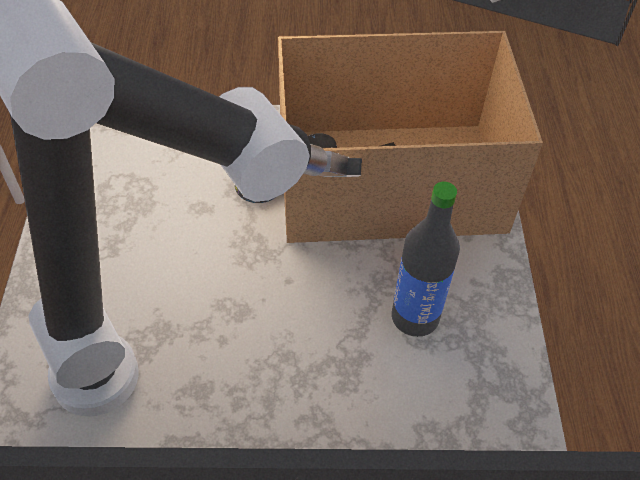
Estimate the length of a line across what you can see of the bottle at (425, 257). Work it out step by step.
Real size ≈ 7.3 cm
Edge pixels: (403, 252), (455, 265)
Apparent size = sqrt((455 - 403)^2 + (265 - 252)^2) = 54 px
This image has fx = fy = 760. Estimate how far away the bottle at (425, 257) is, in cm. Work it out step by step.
Distance = focal length * real size / apparent size = 760 * 7.3 / 54 = 102.7 cm
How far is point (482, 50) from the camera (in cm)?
129.8
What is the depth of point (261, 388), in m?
1.112
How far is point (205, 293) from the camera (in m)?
1.209
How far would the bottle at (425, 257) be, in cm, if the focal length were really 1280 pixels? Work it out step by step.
Distance = focal length * real size / apparent size = 1280 * 7.3 / 54 = 173.0 cm
